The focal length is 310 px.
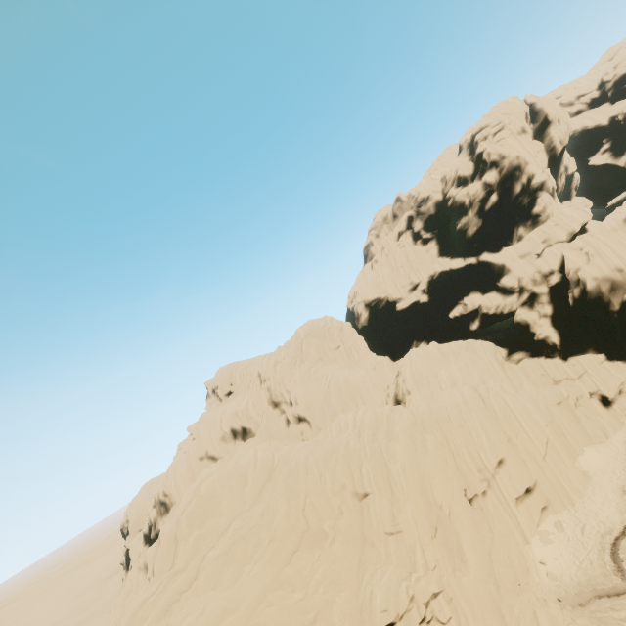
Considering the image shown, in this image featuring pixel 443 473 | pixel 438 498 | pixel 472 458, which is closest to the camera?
pixel 438 498

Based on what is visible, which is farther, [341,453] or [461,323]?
[461,323]

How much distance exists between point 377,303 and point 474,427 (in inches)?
1145

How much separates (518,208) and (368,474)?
126 feet

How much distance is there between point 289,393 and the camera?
41.5 metres

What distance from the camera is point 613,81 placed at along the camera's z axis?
167 feet

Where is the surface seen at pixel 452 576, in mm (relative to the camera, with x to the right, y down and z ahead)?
(8238, 15580, 18500)

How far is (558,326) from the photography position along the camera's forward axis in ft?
117

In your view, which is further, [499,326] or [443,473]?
[499,326]

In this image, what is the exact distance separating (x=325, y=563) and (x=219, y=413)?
2711 cm

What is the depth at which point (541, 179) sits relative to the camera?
3916cm

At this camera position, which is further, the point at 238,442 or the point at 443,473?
the point at 238,442

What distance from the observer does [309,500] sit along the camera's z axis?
901 inches

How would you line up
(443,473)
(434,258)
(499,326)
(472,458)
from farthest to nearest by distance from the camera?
(434,258), (499,326), (472,458), (443,473)

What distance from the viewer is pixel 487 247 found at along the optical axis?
42.9m

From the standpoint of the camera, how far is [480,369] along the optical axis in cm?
3762

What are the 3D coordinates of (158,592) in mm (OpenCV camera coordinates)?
(-8721, 15808, 17719)

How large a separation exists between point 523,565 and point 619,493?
10037mm

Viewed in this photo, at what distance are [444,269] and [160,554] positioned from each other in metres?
44.5

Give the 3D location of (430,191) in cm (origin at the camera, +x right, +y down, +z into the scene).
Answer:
(1948, -2012, 5172)

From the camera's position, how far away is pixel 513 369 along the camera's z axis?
38219mm

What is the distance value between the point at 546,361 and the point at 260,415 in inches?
1403

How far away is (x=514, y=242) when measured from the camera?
4141 centimetres
